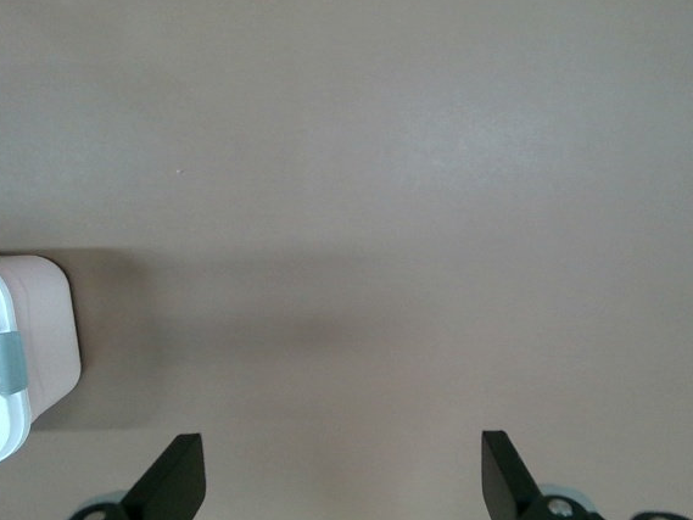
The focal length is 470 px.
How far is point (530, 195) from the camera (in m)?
0.584
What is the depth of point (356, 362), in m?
0.629
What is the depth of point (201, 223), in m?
0.605
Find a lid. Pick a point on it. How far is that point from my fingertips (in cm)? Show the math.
Where the fingertips would meet: pixel (343, 441), depth ≈ 16.4 cm
Lid: pixel (4, 372), depth ≈ 47.5 cm
Ahead = object depth − fingertip depth = 47.5 − 16.4 = 31.1 cm
Right of the fingertips ≈ -36.6 cm
Down from the fingertips ≈ 4.4 cm
Total distance = √(ahead² + right² + down²) = √(31.1² + (-36.6)² + 4.4²) = 48.2 cm
